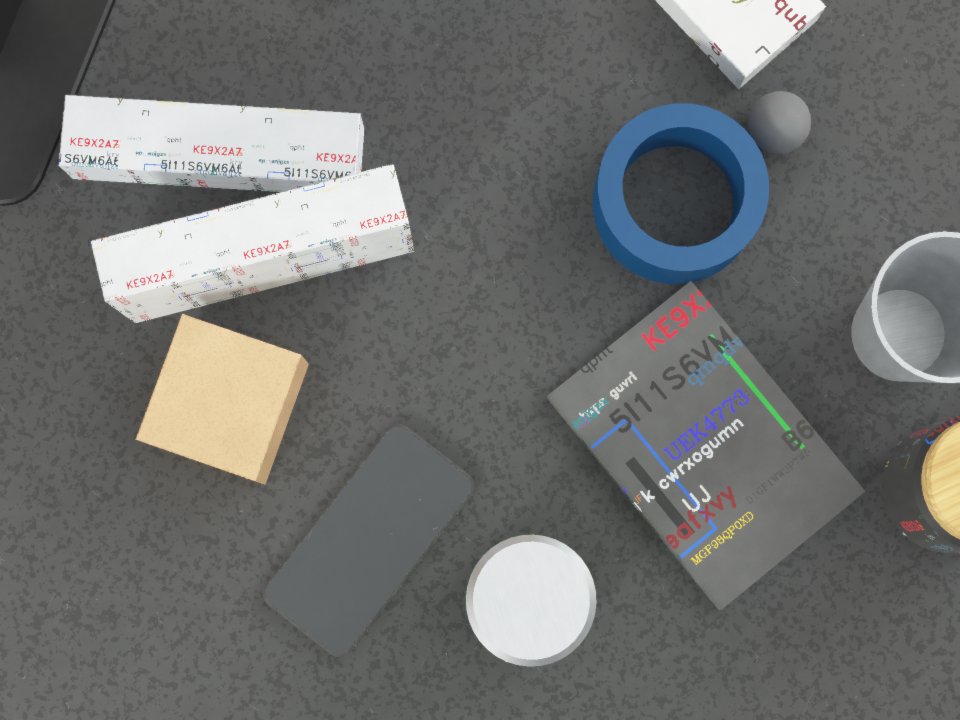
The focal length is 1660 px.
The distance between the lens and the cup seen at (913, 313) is 1066 millimeters.
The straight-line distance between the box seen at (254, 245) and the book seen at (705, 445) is 308 millimeters.
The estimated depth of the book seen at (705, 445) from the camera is 1047 millimeters.
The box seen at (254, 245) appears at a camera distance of 983 millimeters.
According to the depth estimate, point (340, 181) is 988 millimeters from the camera.
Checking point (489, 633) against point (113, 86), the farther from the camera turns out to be point (113, 86).
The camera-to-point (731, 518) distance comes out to 1041 millimeters.
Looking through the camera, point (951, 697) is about 1041 millimeters away.
